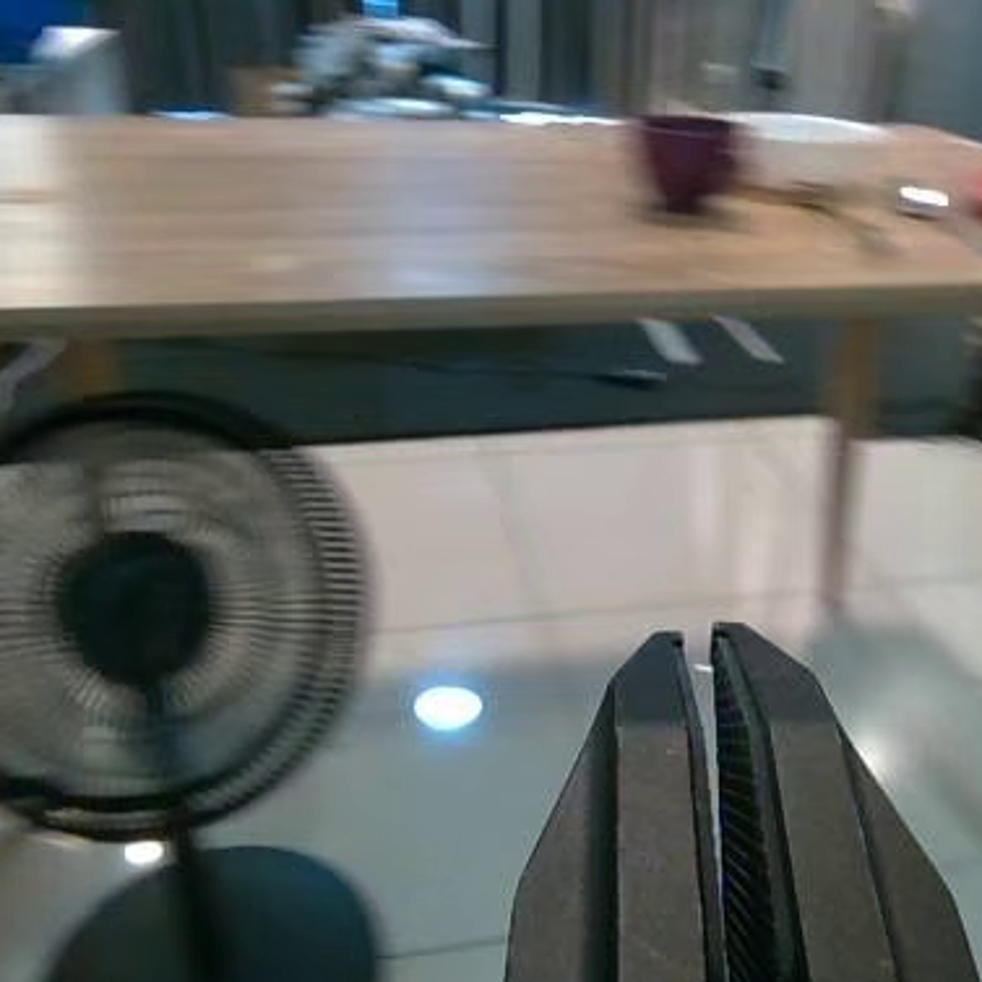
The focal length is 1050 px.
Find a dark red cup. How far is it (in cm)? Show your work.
Position in the image: (683, 149)
Edges: (687, 115), (687, 212)
Apparent span = 212 - 115 = 97 px
Physical span: about 7.2 cm
Distance from the camera = focal length * physical span / apparent span = 1050 * 7.2 / 97 = 77.9 cm
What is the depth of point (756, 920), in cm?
7.3
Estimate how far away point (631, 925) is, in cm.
6.8
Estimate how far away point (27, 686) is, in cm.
68.3
